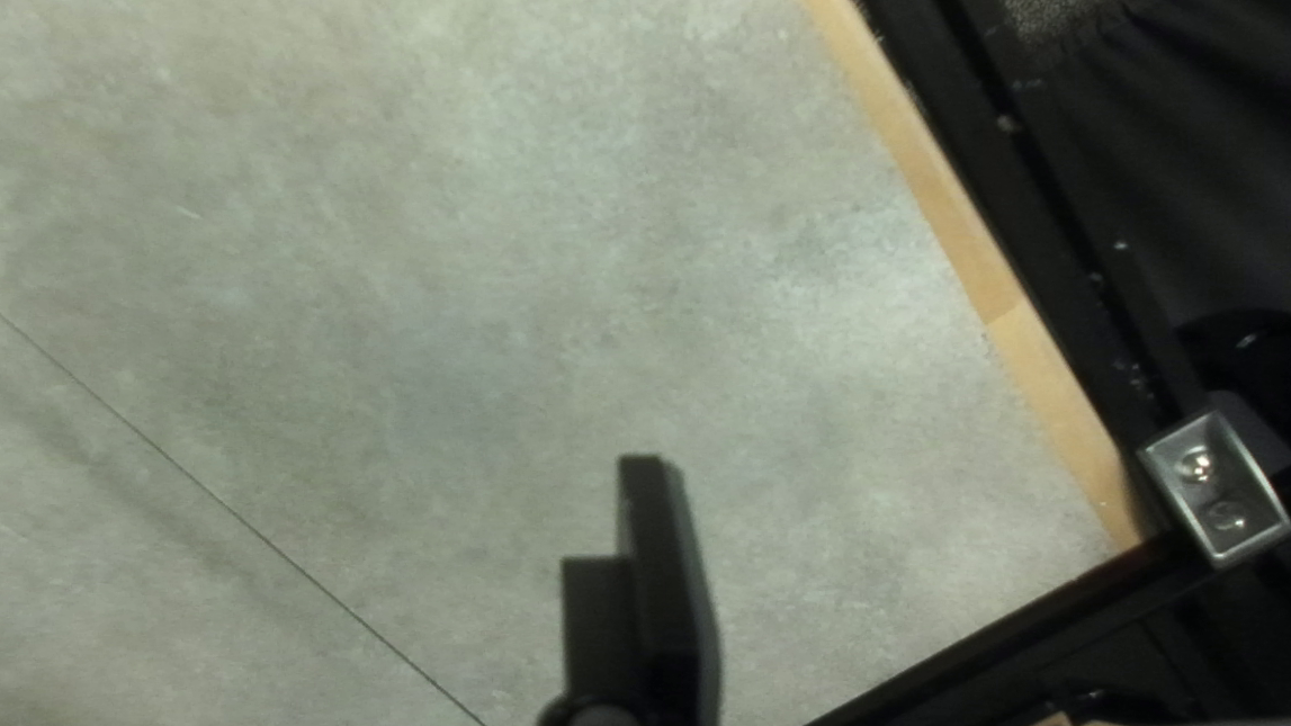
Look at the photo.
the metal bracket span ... 34mm
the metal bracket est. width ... 20mm
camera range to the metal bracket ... 282mm
